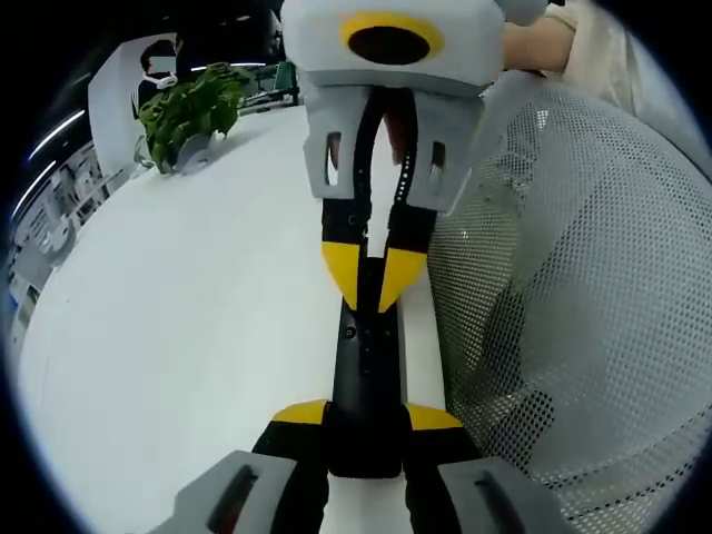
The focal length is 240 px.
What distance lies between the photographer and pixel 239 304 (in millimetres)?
168

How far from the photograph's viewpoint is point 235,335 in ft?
0.495

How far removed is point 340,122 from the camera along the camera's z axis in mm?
88

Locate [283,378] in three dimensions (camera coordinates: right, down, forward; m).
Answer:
(-0.054, 0.060, 0.135)

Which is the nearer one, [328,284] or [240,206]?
[328,284]

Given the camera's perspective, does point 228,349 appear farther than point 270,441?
Yes

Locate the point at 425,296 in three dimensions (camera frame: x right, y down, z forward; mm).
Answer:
(45, 9, 178)

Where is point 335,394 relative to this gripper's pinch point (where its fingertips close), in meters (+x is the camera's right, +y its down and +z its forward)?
(-0.016, 0.012, -0.001)

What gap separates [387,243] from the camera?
0.396 ft

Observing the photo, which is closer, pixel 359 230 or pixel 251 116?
pixel 359 230

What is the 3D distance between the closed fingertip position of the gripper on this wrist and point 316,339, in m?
0.045

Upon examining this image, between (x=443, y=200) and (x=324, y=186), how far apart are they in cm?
5.7

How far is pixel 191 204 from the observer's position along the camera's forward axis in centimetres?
27.5

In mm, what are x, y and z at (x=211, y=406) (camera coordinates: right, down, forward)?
(-103, 81, 115)

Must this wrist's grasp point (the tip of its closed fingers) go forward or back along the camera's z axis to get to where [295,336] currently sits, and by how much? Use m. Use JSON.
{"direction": "forward", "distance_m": 0.030}

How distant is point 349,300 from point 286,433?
8.8 centimetres

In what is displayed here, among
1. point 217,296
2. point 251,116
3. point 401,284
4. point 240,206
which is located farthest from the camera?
point 251,116

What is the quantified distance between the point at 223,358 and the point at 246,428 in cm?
5.4

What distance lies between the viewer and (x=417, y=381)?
13.5 centimetres

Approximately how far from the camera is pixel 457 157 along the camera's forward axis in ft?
0.293

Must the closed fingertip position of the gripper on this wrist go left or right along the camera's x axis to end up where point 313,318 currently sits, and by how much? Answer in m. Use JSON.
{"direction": "left", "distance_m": 0.036}

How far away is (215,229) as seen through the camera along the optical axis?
9.06 inches

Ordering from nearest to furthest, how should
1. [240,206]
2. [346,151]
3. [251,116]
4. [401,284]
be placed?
[346,151] → [401,284] → [240,206] → [251,116]

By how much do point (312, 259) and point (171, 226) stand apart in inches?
9.51

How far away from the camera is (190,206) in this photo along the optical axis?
0.888 feet

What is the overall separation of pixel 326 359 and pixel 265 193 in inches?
9.70

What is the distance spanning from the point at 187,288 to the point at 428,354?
21.7 centimetres
